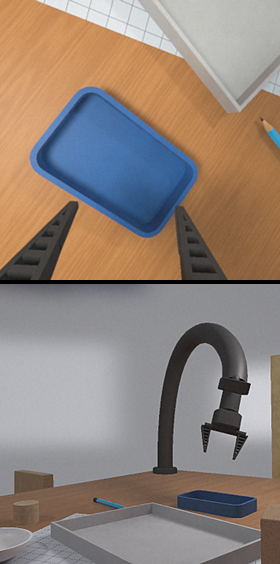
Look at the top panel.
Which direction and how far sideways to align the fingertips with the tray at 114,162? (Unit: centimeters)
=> It's 2.6 centimeters left.
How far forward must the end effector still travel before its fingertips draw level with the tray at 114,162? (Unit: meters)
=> About 0.096 meters, forward only.
